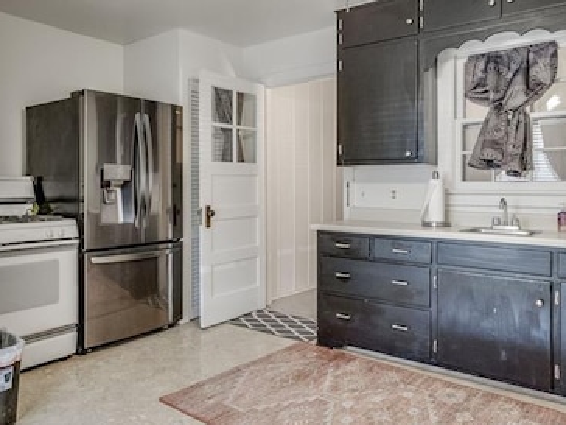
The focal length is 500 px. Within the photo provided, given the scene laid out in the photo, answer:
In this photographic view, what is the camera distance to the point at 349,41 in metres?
3.61

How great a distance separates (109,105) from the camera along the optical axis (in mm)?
3430

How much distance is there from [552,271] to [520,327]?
359mm

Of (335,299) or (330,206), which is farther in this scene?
(330,206)

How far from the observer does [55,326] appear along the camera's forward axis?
3216 mm

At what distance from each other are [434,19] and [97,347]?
322 cm

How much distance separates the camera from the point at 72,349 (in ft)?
11.0

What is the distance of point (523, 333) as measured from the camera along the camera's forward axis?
2.90 meters

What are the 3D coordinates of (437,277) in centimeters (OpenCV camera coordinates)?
(92, 39, 314)

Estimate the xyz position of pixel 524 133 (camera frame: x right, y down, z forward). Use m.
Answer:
(1.52, -0.51, 3.30)

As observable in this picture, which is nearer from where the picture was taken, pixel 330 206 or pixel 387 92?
pixel 387 92

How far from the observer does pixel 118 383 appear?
2925 mm

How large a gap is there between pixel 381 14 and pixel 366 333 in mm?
2188

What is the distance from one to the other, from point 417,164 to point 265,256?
176cm

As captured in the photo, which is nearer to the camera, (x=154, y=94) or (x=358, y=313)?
(x=358, y=313)

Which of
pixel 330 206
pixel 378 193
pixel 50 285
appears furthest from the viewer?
pixel 330 206

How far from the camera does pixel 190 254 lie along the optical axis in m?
4.20

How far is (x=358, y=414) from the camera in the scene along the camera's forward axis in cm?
264

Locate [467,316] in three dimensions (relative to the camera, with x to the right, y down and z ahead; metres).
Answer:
(1.05, 0.60, 3.06)

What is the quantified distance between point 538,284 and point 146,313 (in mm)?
2613

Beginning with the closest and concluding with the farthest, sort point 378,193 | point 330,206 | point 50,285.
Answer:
1. point 50,285
2. point 378,193
3. point 330,206

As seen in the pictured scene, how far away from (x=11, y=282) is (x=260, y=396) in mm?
1657

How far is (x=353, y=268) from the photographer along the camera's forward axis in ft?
11.3
